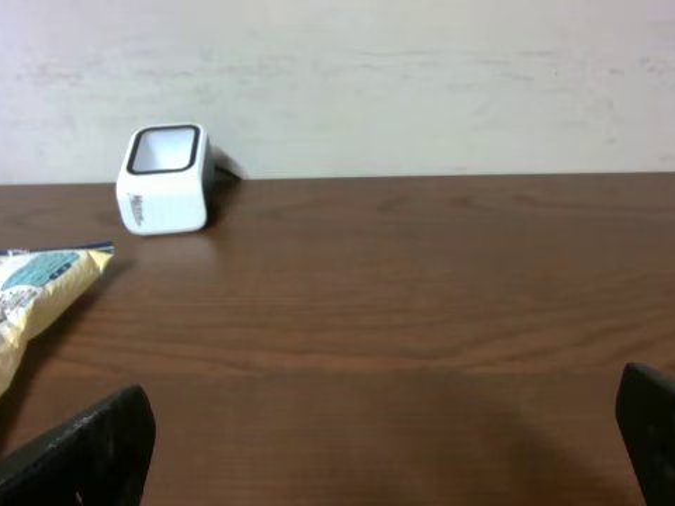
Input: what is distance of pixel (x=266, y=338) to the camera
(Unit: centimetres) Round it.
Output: About 36 centimetres.
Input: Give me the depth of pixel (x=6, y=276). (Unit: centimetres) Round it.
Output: It's about 39 centimetres away.
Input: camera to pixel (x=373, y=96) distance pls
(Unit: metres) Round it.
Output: It's roughly 0.56 metres from the lens.
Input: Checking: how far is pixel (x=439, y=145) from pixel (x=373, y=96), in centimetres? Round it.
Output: Just about 11 centimetres.
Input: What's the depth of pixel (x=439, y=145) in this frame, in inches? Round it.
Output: 23 inches from the camera.
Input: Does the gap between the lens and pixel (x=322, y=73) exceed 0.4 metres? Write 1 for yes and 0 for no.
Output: 1
